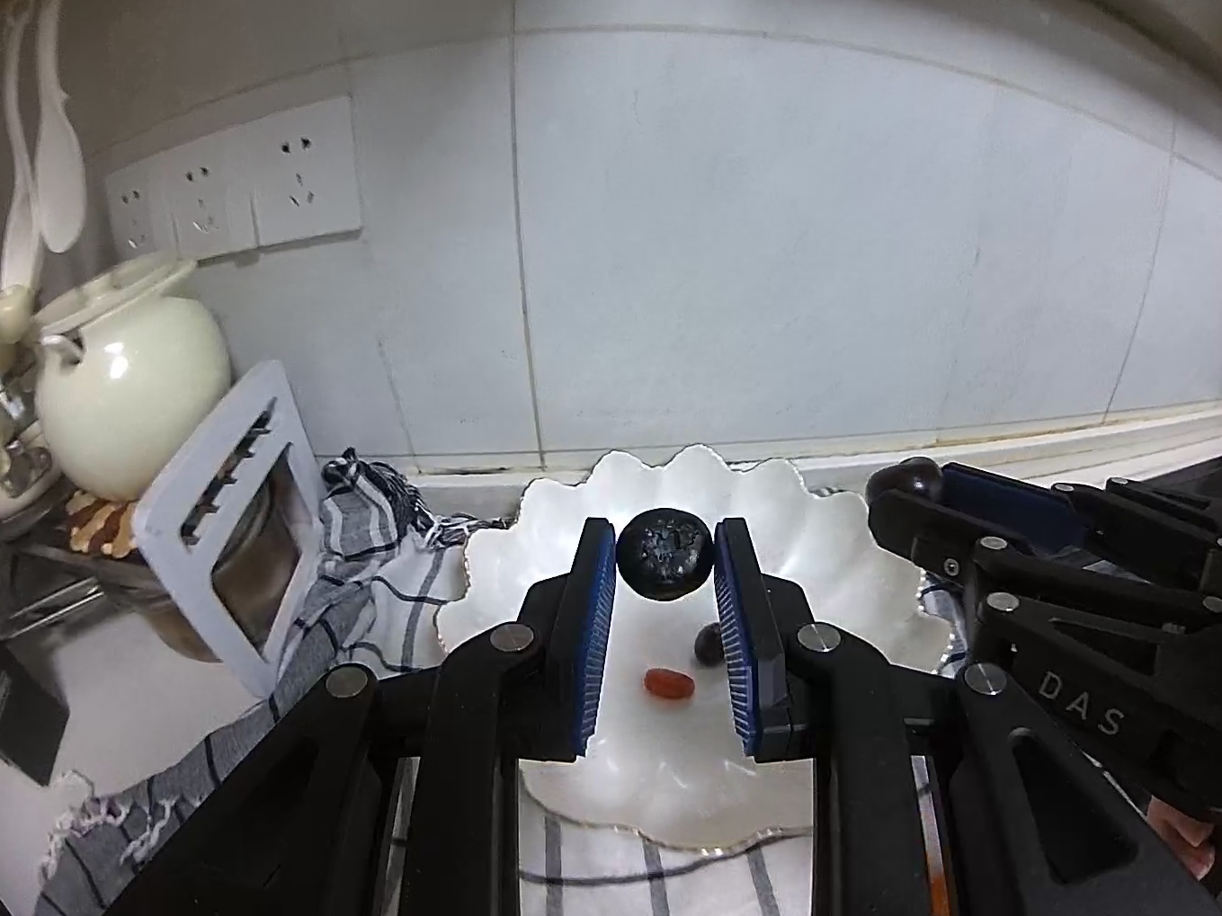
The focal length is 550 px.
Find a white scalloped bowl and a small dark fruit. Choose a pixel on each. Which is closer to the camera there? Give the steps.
White scalloped bowl: pixel (667, 773), depth ≈ 24.3 cm
Small dark fruit: pixel (667, 546), depth ≈ 11.7 cm
Compare the depths: 11.7 < 24.3
Closer to the camera: small dark fruit
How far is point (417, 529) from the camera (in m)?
0.387
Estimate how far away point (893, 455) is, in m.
0.444
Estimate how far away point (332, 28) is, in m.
0.242
